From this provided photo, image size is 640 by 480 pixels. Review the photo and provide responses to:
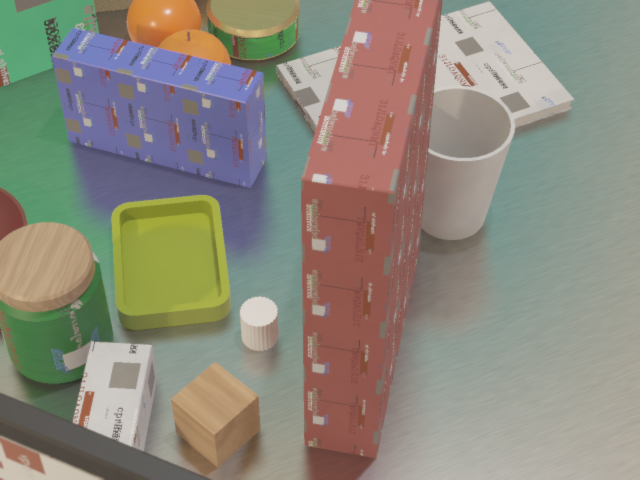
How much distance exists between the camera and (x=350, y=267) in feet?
2.401

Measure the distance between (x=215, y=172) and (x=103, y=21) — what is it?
0.236 m

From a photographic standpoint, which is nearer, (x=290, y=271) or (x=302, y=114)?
(x=290, y=271)

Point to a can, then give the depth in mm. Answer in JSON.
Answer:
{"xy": [254, 26], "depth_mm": 1132}

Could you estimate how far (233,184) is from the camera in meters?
1.053

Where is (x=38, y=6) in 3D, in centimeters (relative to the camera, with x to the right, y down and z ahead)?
(-24.2, -20.1, 109.3)

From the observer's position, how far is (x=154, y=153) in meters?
1.058

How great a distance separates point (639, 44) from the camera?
1.171 meters

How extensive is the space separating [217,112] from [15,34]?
0.738ft

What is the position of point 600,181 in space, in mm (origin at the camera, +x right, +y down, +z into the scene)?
(233, -49, 1056)

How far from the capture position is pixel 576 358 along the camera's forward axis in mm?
938

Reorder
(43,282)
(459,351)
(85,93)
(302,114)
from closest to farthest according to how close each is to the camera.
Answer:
(43,282)
(459,351)
(85,93)
(302,114)

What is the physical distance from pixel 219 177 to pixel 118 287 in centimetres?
14.6

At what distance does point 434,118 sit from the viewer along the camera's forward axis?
3.262 feet

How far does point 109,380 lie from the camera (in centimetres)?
87.5

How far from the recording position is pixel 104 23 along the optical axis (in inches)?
46.80

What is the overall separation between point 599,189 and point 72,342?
0.450 meters

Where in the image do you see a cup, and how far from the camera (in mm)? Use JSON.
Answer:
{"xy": [464, 180], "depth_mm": 948}

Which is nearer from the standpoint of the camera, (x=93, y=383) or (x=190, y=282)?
(x=93, y=383)
